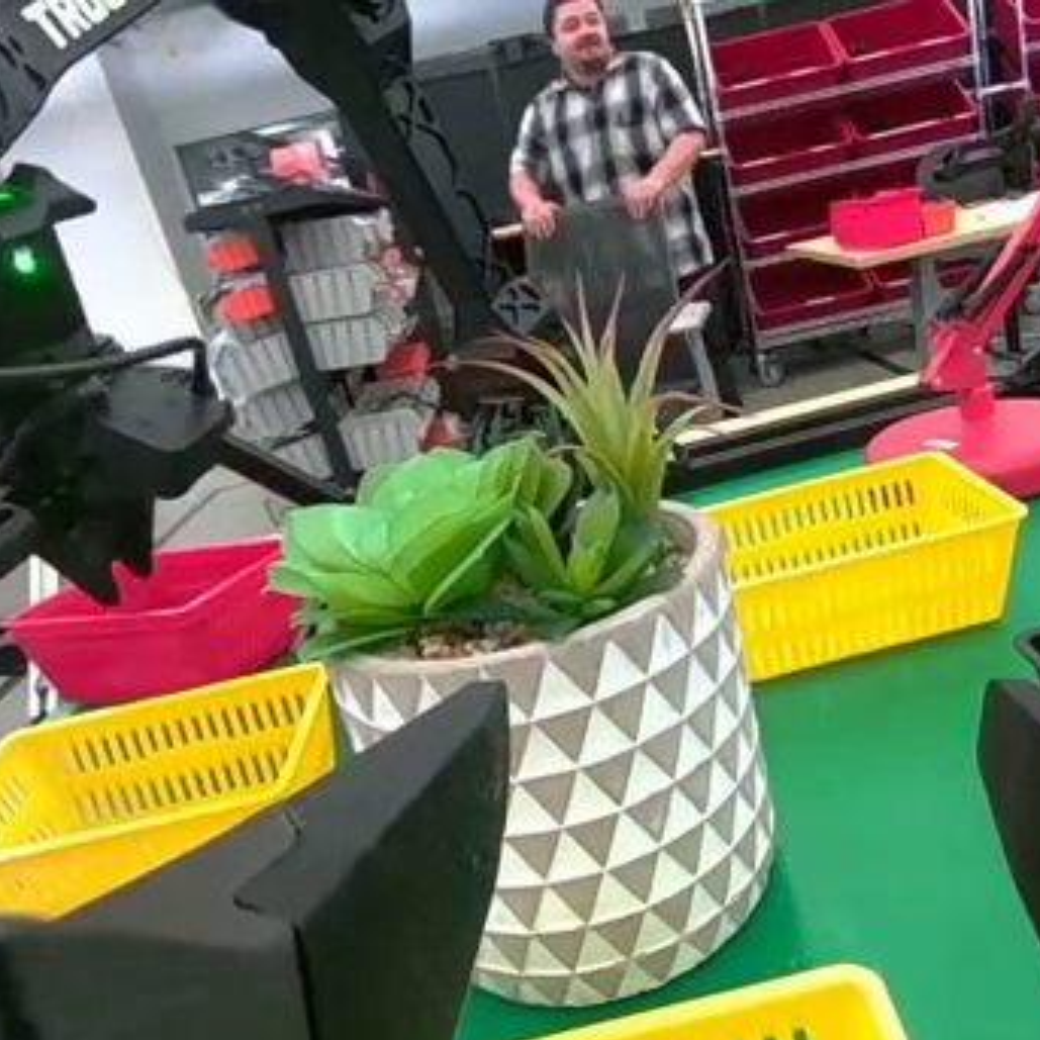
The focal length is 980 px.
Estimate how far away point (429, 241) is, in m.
0.648
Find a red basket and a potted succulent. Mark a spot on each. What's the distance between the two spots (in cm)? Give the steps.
Red basket: at (198, 626), depth ≈ 59.8 cm
Potted succulent: at (507, 565), depth ≈ 28.9 cm
Difference in the image plane ≈ 24.0 cm
Depth difference = 59.8 - 28.9 = 30.9 cm
Distance = sqrt(difference in the image plane^2 + depth difference^2) = sqrt(24.0^2 + 30.9^2) = 39.1 cm
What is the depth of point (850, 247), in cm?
291.2
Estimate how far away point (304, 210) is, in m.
2.872
